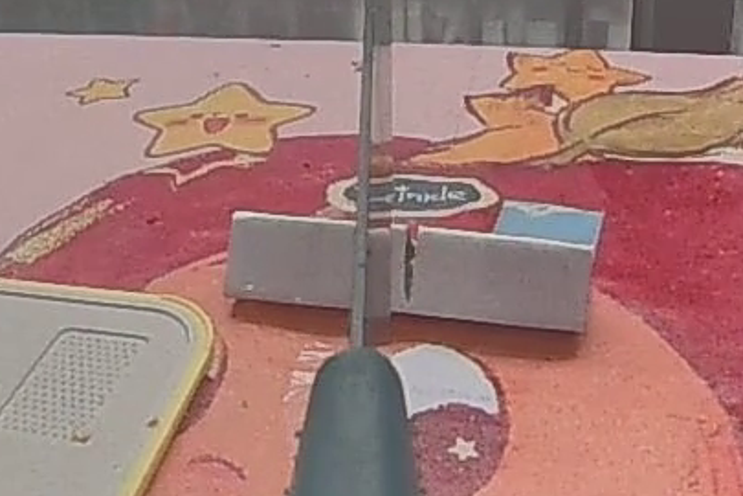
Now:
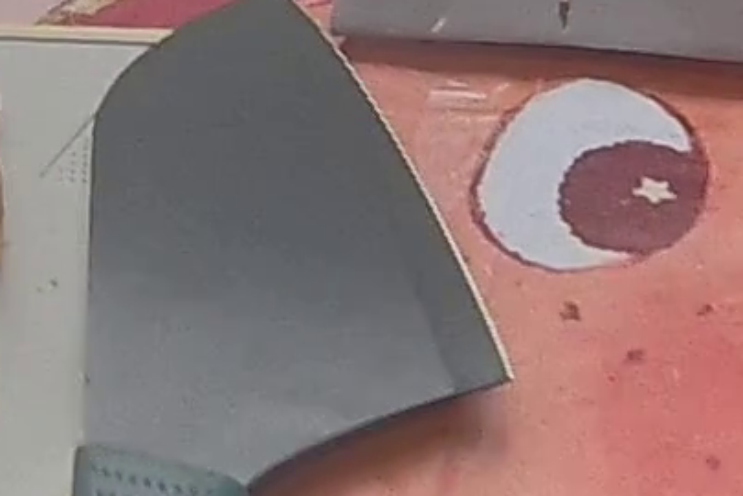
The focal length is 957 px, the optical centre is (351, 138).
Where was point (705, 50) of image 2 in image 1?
[520, 320]
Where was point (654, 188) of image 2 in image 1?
[463, 447]
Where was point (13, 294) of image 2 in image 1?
out of view
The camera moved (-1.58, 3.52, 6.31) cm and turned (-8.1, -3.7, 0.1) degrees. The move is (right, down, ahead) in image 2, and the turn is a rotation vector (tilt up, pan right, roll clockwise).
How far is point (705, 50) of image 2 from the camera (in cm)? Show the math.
Match in image 1: (520, 320)
Lens distortion: too large to triangulate
Depth by eye: about 22.7 cm
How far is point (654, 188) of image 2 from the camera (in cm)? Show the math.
Match in image 1: (463, 447)
Lens distortion: too large to triangulate
Depth by eye: about 19.7 cm
